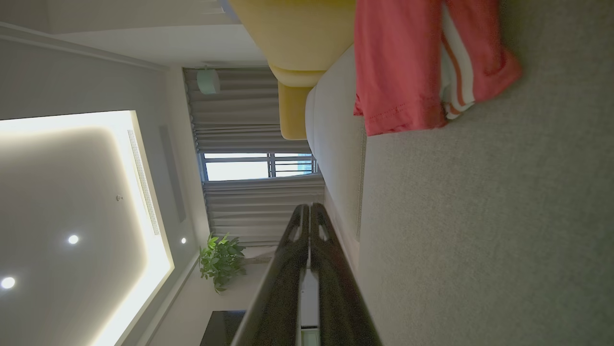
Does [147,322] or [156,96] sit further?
[156,96]

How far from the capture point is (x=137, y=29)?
59.92 inches

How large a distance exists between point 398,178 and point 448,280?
11.2cm

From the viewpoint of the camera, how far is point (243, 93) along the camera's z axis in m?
3.440

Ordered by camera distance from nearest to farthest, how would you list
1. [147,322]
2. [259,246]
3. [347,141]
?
[347,141] → [147,322] → [259,246]

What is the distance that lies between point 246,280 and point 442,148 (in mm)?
3687

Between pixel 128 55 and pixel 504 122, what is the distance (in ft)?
10.669

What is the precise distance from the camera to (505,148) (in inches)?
4.96

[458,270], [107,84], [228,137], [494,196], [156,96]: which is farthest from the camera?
[228,137]

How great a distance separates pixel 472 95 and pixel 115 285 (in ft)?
11.334

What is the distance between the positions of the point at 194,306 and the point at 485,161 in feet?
11.910

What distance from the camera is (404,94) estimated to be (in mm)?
196

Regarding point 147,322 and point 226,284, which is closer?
point 147,322

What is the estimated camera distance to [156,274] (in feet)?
10.618

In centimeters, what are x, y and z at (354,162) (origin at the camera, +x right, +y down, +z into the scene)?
(11.8, -7.3, 58.9)

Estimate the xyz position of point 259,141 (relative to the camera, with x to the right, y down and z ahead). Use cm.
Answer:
(-76.0, -78.5, 371.1)

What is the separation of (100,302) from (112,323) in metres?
0.281

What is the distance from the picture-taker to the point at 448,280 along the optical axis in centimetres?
17.2

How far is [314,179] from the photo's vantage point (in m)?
3.928

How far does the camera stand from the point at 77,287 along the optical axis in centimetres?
208.4

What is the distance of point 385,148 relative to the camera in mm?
286

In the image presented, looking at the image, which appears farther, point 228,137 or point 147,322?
point 228,137

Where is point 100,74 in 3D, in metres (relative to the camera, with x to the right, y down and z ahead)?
(-1.992, -1.122, 2.172)
